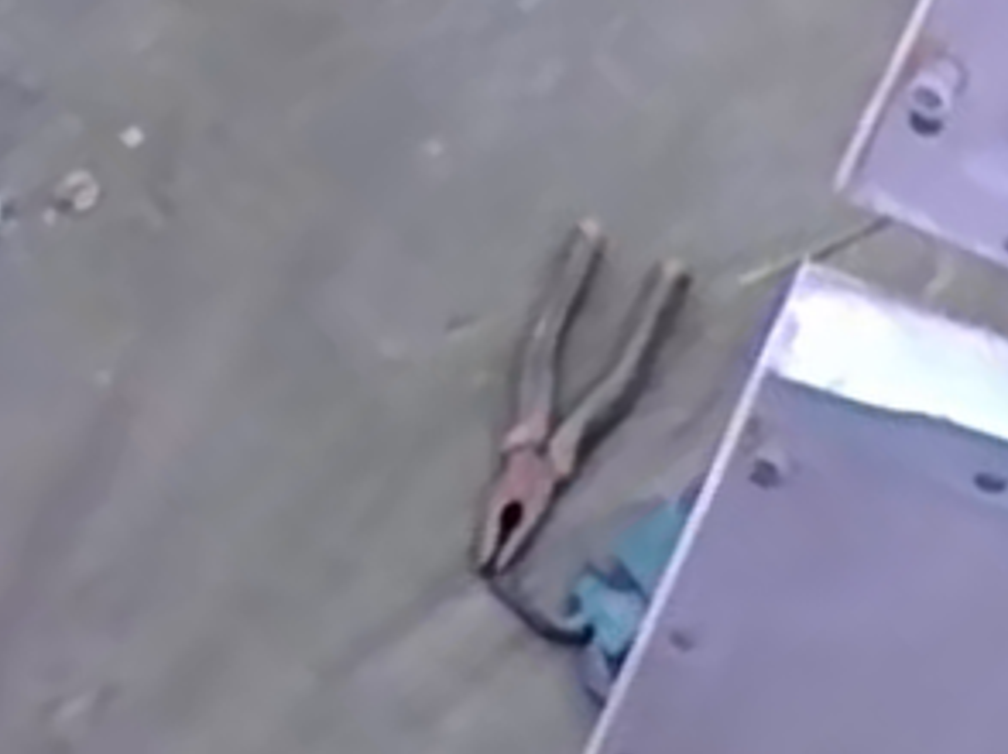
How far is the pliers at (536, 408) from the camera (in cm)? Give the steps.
Edges: (645, 275), (511, 567)
True size across the view ~ 13.9 cm
Apparent size = sqrt((645 - 511)**2 + (567 - 275)**2) = 321 px
Focal length ~ 2360 px
Distance from the camera = focal length * true size / apparent size = 2360 * 13.9 / 321 = 102.2 cm
